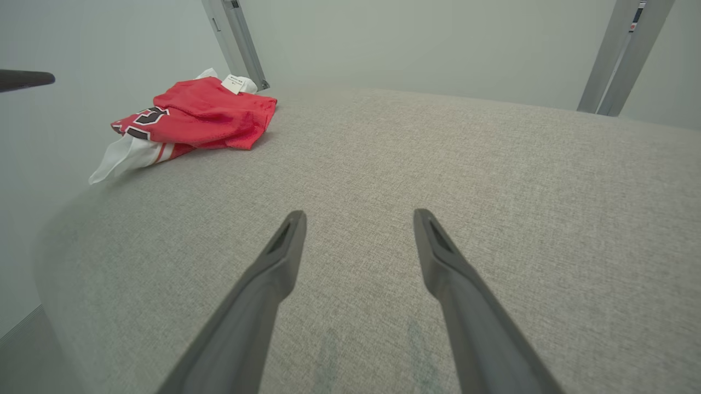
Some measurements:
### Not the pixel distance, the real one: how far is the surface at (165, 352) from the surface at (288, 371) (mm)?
96 mm.

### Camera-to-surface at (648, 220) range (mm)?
174 mm.

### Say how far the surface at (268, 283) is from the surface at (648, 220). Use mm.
246 mm.

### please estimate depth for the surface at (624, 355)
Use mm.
124 mm.

